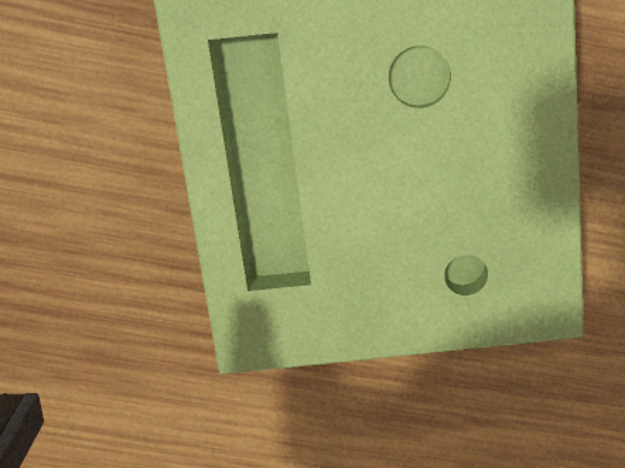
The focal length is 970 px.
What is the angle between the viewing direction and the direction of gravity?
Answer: 20 degrees
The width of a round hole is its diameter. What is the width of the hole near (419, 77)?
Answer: 0.013 meters
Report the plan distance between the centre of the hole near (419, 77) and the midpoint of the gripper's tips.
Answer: 0.026 meters
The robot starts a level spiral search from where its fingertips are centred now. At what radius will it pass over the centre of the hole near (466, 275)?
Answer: 0.026 meters
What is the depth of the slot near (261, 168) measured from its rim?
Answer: 0.009 meters
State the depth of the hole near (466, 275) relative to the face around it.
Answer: 0.006 meters
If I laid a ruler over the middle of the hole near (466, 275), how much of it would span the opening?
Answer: 0.010 meters
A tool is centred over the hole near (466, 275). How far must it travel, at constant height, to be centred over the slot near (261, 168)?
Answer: 0.050 meters
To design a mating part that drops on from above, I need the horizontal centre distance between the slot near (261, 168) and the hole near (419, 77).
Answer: 0.038 meters
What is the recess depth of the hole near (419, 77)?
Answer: 0.003 meters
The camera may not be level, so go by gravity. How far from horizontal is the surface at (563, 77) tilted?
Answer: 0 degrees
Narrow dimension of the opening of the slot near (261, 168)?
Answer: 0.014 meters
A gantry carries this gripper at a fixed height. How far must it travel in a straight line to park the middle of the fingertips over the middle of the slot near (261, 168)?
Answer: 0.027 meters
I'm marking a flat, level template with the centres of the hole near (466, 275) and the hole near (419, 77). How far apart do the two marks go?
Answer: 0.045 meters
